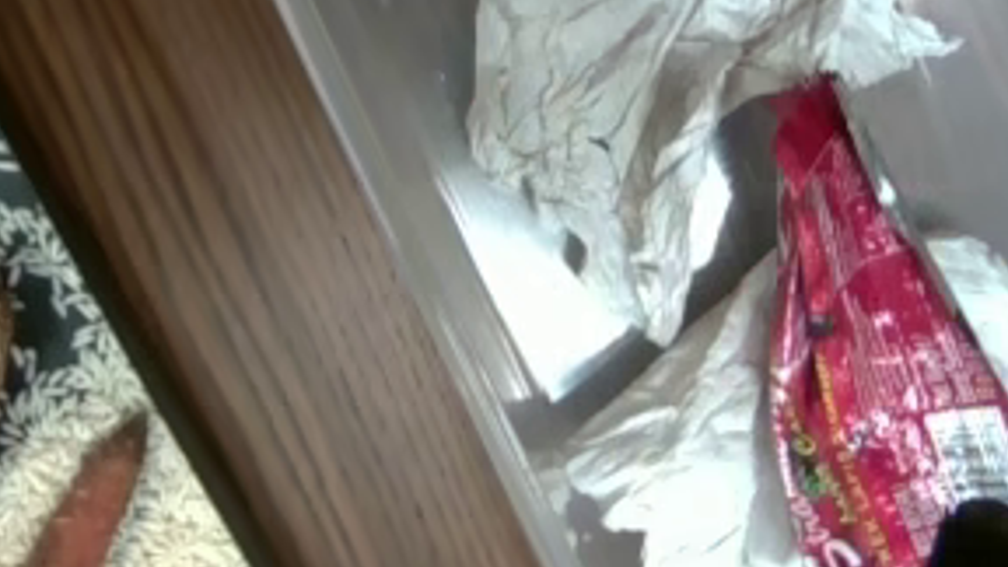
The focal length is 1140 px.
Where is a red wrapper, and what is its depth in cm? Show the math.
Pixel: (901, 439)
Endpoints: (770, 382), (970, 332)
Size in the image = sqrt((970 - 770)^2 + (382 - 332)^2) = 206 px
True size ≈ 4.8 cm
Distance = focal length * true size / size in the image = 1140 * 4.8 / 206 = 26.6 cm
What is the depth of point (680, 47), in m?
0.28
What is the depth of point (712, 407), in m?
0.28
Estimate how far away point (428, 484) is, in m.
0.32
